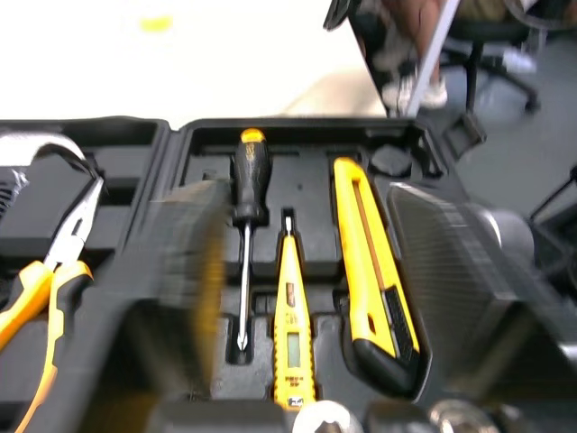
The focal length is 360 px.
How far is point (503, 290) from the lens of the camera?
60 mm

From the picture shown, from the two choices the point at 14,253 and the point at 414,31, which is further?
the point at 414,31

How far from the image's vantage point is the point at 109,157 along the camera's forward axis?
0.782 ft

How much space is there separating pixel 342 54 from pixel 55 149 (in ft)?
1.03

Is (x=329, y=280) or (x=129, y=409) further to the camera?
(x=329, y=280)

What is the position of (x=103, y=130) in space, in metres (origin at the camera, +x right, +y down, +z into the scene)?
(-0.135, -0.062, 0.256)

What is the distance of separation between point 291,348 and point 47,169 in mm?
196

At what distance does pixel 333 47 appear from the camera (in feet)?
1.38

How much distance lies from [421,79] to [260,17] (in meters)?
0.93

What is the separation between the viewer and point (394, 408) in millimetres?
55

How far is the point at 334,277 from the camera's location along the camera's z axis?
0.648 ft

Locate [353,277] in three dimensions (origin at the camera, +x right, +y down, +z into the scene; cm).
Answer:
(3.3, 3.2, 18.3)

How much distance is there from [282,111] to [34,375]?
0.931 ft

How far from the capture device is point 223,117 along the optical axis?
26.5 centimetres

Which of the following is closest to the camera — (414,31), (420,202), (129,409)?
(129,409)

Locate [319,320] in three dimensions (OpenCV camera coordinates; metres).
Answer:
(0.015, 0.052, 0.176)

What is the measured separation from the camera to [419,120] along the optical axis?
0.26 metres

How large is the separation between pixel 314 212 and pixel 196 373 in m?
0.15

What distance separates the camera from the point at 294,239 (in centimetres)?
20.7

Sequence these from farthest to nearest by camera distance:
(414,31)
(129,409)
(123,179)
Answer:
(414,31) > (123,179) > (129,409)

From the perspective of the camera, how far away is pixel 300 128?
10.33 inches

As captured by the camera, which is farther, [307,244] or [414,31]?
[414,31]
